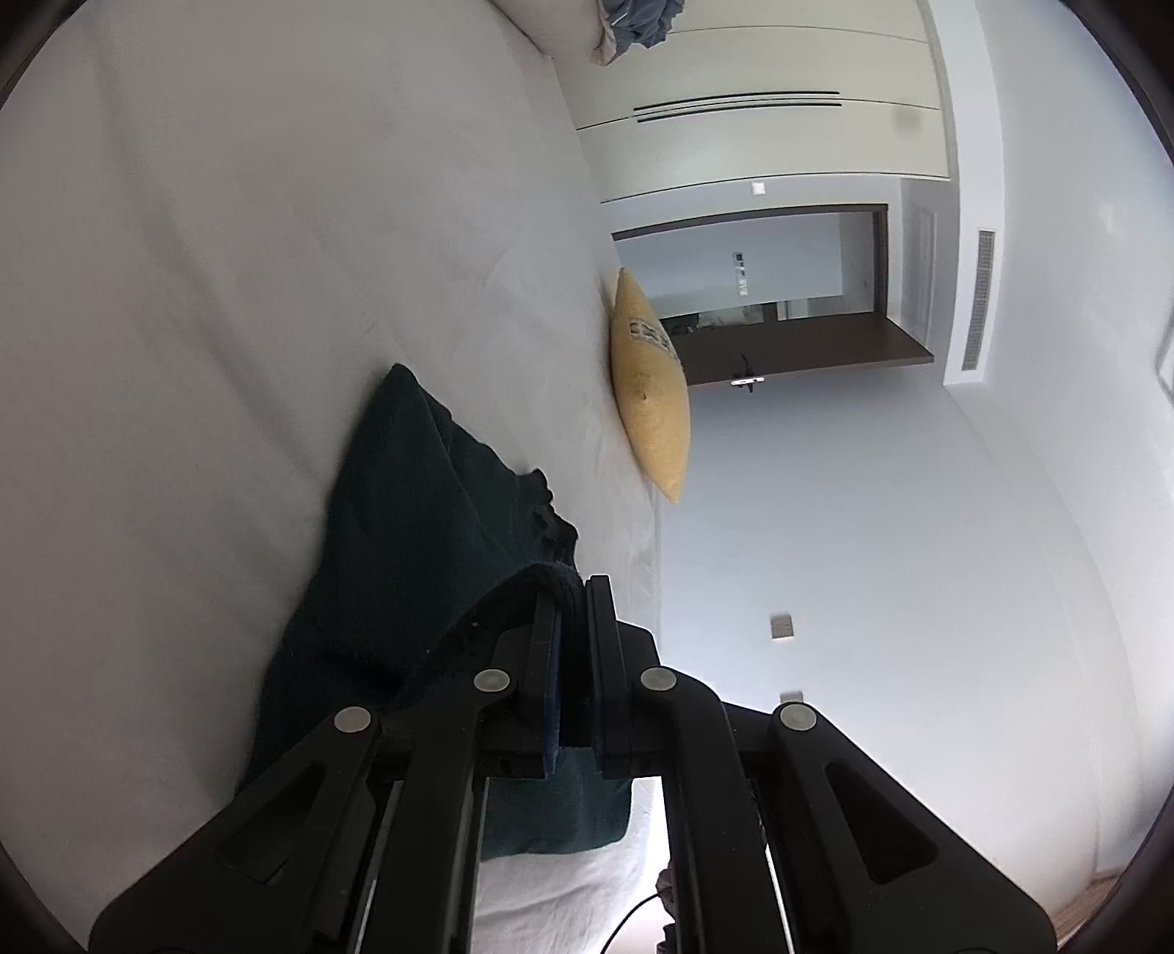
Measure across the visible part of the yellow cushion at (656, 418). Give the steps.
True size ≈ 58.0 cm
Edges: (620, 270), (677, 499)
Size in pixels = sqrt((677 - 620)^2 + (499 - 270)^2) = 236 px
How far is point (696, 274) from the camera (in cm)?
340.1
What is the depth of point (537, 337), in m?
0.54
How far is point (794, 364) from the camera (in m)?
2.26
